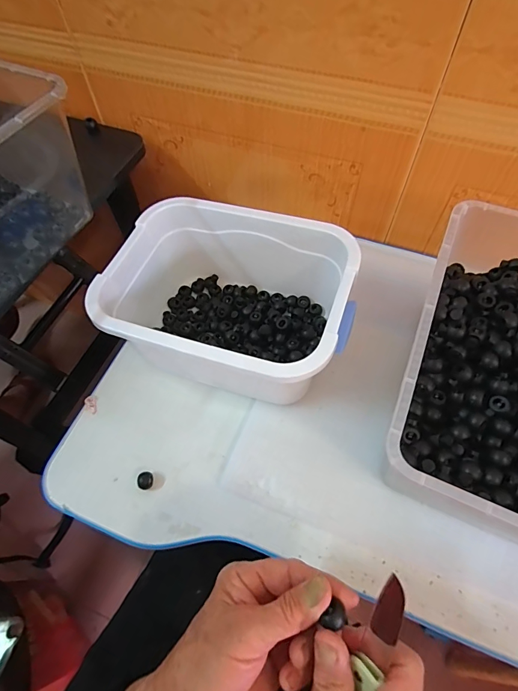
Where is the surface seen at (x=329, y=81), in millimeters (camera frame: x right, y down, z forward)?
(77, -290, 422)

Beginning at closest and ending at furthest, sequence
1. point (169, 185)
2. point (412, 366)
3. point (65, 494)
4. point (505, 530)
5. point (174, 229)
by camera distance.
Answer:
point (412, 366) → point (505, 530) → point (65, 494) → point (174, 229) → point (169, 185)

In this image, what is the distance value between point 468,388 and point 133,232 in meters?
0.377

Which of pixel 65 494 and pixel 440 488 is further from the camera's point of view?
pixel 65 494

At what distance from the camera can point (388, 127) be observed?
437 mm

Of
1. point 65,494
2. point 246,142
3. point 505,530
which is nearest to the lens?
point 505,530

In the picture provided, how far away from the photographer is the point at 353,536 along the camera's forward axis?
38.0 cm

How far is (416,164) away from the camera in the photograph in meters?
0.461

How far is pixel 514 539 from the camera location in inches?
14.25

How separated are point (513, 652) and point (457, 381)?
244 millimetres

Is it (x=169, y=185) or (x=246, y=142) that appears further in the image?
(x=169, y=185)

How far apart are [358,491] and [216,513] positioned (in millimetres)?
148

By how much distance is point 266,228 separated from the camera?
17.50 inches

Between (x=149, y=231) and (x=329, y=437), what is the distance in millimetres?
309

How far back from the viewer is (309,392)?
44.4 cm

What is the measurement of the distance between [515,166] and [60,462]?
1.963 ft

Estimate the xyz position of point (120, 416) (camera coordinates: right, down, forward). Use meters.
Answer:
(-0.164, 0.084, 0.455)

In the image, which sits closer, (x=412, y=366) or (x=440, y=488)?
(x=440, y=488)

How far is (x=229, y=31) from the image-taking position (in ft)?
1.359

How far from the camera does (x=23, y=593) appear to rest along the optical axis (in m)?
0.799

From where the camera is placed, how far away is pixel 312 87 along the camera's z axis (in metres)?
0.434

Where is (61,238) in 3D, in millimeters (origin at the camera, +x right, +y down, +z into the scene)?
(-231, -125, 449)

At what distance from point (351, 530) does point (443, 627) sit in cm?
10.8
